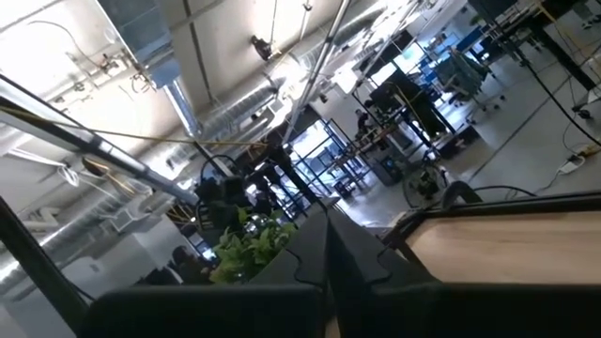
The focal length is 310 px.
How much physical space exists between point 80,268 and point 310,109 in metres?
4.28

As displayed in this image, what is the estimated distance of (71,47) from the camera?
2.26 metres

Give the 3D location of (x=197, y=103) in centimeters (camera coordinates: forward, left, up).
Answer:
(424.0, 139.7, 93.5)

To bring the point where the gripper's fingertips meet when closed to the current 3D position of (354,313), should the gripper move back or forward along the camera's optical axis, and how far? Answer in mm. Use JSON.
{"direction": "back", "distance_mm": 36}

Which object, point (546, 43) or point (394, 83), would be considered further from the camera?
point (394, 83)

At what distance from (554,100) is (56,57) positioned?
4578mm

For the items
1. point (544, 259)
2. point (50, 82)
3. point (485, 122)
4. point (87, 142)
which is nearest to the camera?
point (544, 259)

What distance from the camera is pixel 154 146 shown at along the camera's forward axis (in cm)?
396.0

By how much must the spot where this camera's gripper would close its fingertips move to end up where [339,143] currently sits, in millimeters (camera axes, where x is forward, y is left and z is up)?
(4800, -666, 460)

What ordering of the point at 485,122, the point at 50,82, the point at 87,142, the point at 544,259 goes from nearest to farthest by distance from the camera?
the point at 544,259 → the point at 87,142 → the point at 50,82 → the point at 485,122

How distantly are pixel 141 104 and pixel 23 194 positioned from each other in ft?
5.28

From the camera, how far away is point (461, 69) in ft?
14.91

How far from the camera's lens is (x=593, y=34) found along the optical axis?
2722 millimetres

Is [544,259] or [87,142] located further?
[87,142]

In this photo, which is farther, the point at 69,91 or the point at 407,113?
the point at 407,113

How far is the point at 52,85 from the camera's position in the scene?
7.888 feet

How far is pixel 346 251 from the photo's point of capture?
0.250 ft

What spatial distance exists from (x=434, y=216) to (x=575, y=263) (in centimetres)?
38.2

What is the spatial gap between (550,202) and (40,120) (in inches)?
85.02

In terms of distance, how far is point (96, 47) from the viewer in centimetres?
239.4

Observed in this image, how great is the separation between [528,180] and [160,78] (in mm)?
3142

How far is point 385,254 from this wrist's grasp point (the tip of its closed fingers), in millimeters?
40

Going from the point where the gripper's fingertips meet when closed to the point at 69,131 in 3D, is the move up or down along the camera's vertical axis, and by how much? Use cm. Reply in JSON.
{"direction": "up", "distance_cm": 26.4}

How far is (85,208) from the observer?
12.454 feet

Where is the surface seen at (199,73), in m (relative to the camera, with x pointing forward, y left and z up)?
(3.708, 1.200, 1.187)

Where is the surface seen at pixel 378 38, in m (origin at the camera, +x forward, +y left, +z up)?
(5.036, -1.356, 2.193)

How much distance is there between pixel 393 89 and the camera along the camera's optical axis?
14.724ft
